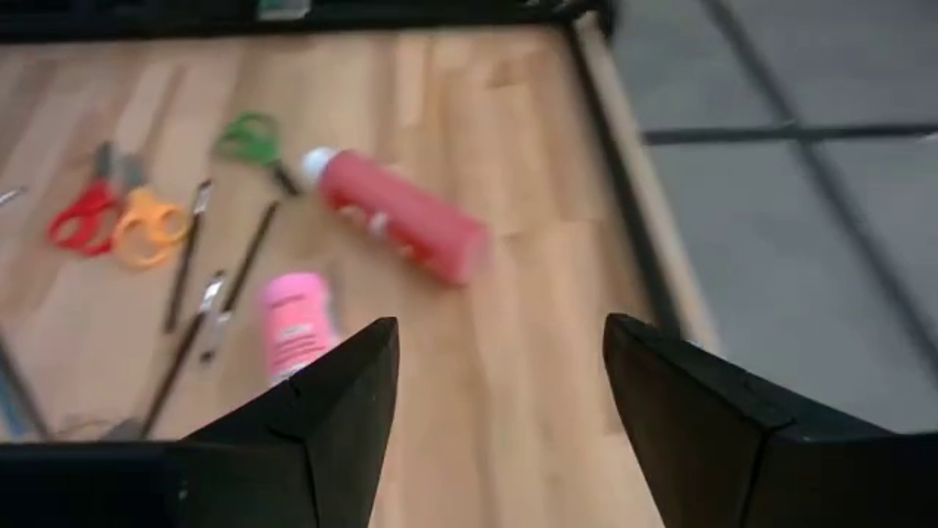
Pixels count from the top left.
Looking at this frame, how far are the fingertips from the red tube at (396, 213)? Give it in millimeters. Distance is 262 millimeters.
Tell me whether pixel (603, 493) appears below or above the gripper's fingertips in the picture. Pixel (603, 493) appears below the gripper's fingertips in the picture.
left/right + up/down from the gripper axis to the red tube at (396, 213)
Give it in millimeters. The gripper should go 63 millimeters to the left and 35 millimeters down.
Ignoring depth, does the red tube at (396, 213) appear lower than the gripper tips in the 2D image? No.
